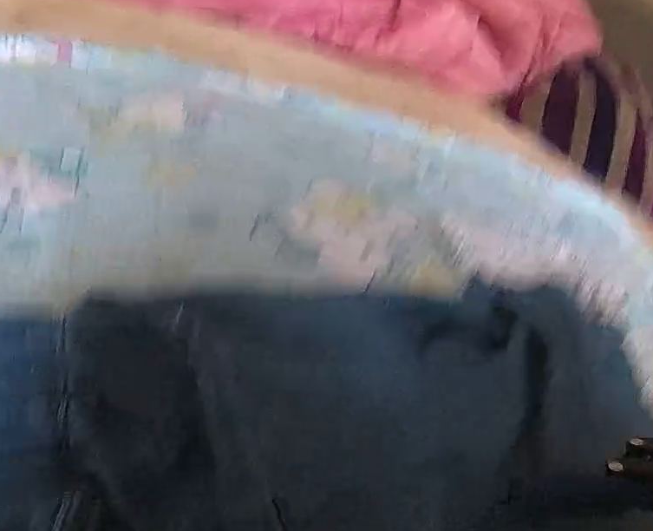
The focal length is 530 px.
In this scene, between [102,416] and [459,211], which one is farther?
[459,211]

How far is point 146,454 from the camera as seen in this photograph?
6.23 inches

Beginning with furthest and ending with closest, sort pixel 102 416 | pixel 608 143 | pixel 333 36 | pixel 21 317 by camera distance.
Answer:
pixel 608 143, pixel 333 36, pixel 21 317, pixel 102 416

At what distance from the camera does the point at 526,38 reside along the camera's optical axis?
1.085 metres

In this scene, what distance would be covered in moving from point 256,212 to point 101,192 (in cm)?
9.8

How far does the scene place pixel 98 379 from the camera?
0.573 ft

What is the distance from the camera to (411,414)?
8.61 inches

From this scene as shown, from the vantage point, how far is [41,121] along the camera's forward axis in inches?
13.58

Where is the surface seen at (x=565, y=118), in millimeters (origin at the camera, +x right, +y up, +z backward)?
(514, 325, -1018)

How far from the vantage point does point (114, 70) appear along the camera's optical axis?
18.42 inches

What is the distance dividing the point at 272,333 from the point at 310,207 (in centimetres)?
16.1

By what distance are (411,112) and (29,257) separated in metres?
0.587

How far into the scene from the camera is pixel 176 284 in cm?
25.8

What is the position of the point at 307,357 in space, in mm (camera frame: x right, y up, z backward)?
(-8, -38, -220)

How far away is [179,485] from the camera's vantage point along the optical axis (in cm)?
15.4

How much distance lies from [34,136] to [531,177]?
1.979ft

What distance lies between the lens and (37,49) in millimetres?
463

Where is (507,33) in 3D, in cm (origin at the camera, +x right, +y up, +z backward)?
(42.6, 52.3, -106.5)

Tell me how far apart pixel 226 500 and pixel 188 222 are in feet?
0.605

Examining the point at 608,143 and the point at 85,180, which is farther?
the point at 608,143

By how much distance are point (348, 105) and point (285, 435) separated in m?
0.492

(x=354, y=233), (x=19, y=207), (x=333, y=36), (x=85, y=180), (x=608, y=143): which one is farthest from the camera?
(x=608, y=143)

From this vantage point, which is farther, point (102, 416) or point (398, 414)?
point (398, 414)
